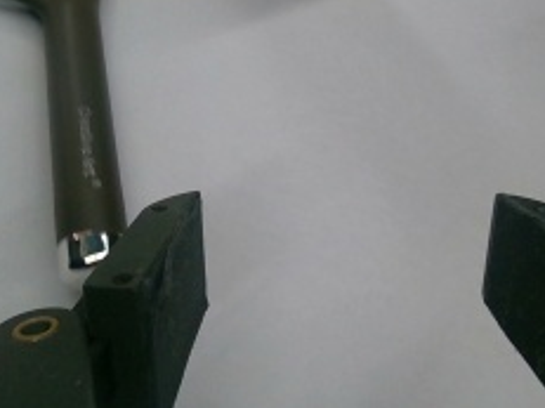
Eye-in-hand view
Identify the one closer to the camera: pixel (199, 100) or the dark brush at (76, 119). dark brush at (76, 119)
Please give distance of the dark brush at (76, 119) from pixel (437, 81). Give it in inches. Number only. 7.0
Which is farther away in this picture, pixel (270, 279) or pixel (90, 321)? pixel (270, 279)
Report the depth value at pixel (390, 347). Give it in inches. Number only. 6.9
